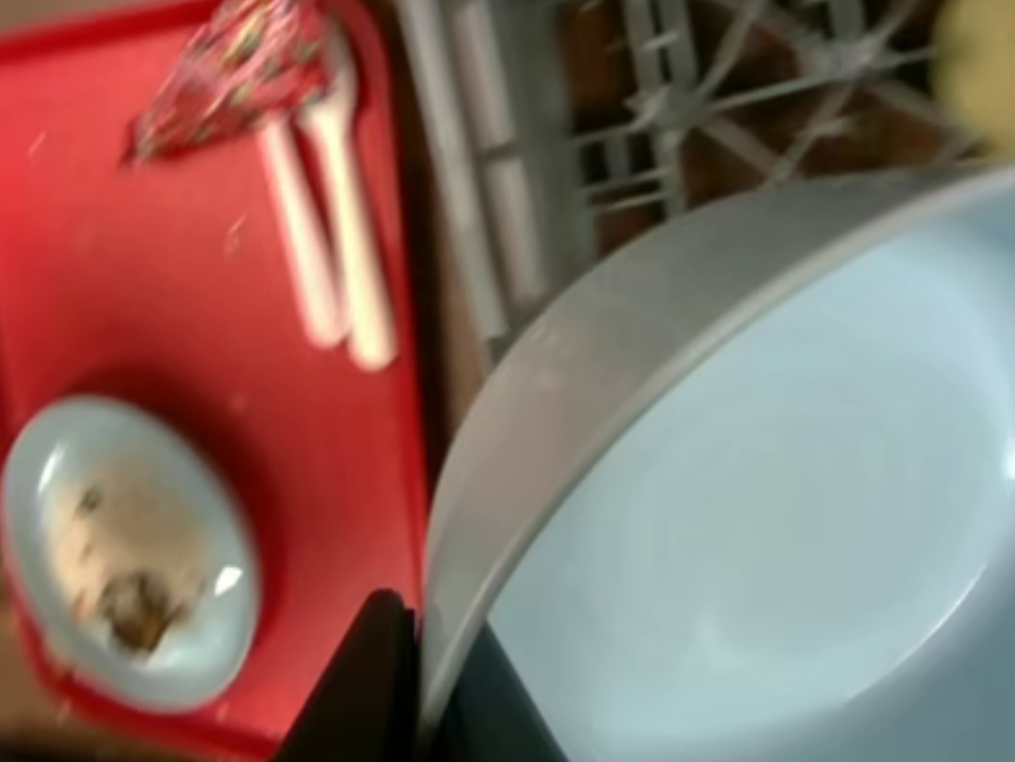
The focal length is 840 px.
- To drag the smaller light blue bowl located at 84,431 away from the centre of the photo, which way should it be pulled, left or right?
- left
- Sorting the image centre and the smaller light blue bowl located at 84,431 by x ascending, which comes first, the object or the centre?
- the object
